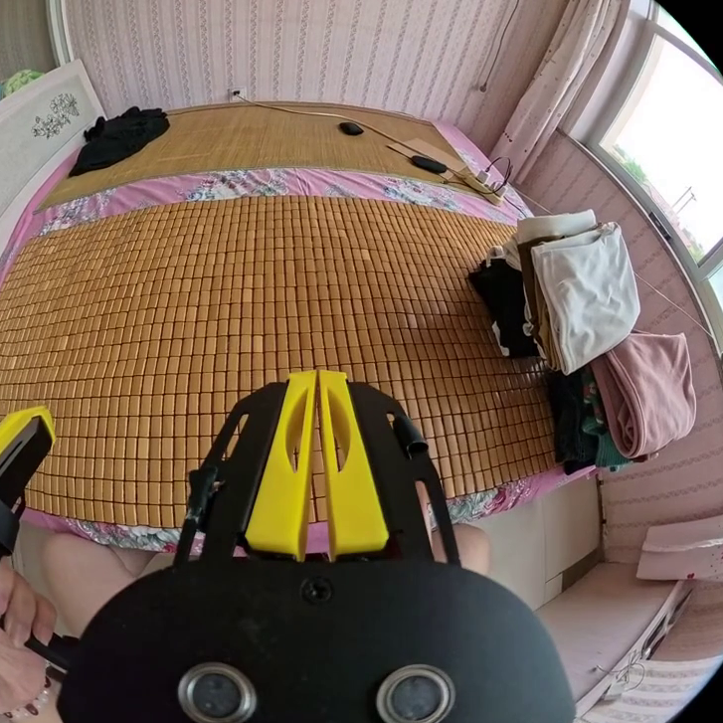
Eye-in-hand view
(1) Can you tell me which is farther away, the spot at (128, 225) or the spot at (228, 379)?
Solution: the spot at (128, 225)
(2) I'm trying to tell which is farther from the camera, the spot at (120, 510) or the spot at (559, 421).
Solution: the spot at (559, 421)
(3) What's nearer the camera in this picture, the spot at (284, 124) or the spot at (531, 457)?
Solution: the spot at (531, 457)
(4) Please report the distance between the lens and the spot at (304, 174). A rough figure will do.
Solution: 80cm
